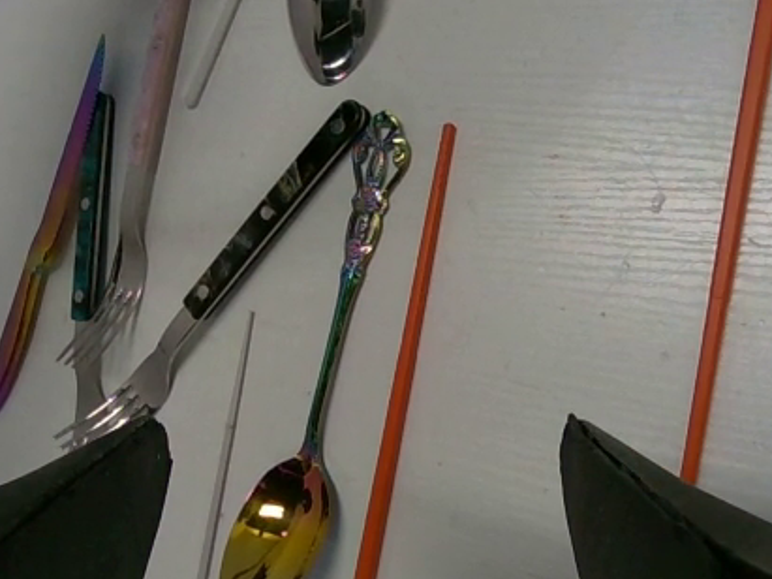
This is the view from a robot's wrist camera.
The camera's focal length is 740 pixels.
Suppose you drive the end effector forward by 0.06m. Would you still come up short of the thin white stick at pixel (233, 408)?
yes

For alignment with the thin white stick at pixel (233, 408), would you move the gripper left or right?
left

